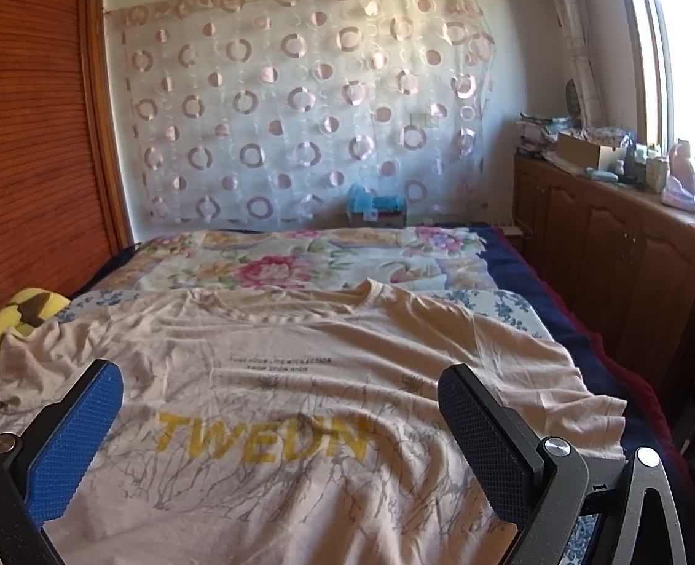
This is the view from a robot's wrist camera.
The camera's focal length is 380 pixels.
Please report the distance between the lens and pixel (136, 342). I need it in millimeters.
386
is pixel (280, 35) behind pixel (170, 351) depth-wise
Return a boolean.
True
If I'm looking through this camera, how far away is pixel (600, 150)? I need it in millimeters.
1336
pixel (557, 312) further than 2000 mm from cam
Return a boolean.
False
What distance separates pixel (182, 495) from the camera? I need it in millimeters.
222
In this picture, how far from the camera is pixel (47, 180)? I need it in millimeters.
879
